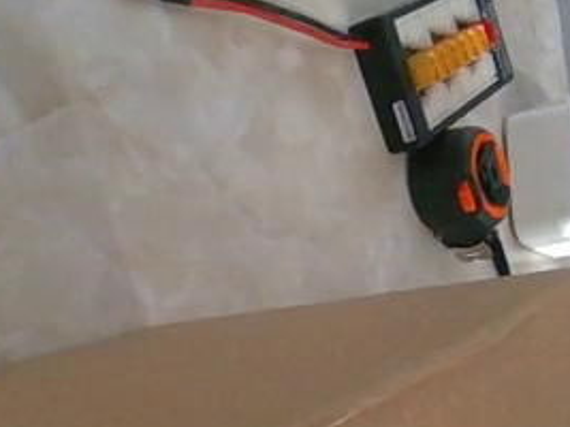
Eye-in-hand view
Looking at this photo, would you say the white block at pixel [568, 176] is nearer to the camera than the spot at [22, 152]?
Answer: No.
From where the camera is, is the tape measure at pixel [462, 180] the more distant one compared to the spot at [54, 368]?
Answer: Yes.
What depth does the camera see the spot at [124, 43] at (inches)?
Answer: 11.8 inches.
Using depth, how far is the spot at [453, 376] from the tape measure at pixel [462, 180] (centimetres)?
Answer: 30.2 centimetres.
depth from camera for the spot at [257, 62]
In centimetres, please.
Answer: 36.0 centimetres.
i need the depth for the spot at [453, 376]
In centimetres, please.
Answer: 13.3 centimetres.
